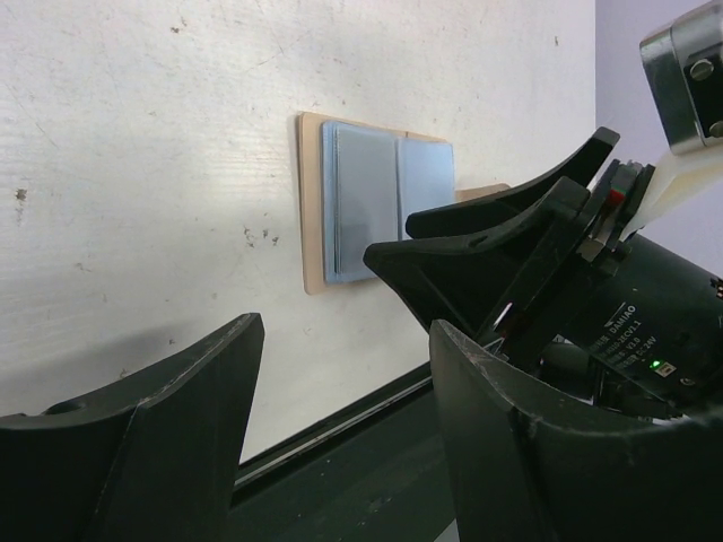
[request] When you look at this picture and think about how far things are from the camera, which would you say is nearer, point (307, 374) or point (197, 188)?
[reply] point (197, 188)
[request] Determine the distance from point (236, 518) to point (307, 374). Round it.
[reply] roughly 8 centimeters
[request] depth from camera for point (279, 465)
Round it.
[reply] roughly 26 centimeters
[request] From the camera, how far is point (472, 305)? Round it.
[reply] roughly 21 centimeters
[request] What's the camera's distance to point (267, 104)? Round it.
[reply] roughly 23 centimeters
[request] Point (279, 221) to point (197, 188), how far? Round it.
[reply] roughly 5 centimeters
